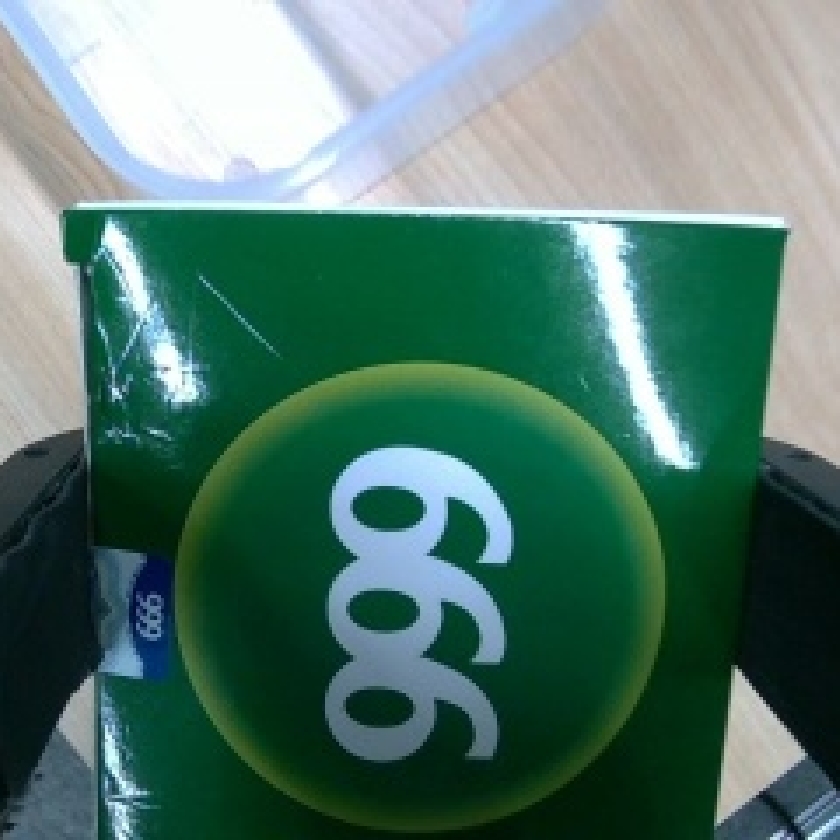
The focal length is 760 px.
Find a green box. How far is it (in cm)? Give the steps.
Location: (425, 400)
Opposite edges: (96, 521), (747, 521)
Size in the image = 747 - 96 = 651 px
Real size: about 7.1 cm
Depth = focal length * real size / size in the image = 760 * 7.1 / 651 = 8.3 cm
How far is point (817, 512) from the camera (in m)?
0.07
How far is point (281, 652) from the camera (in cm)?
8.5
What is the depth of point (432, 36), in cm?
26.3
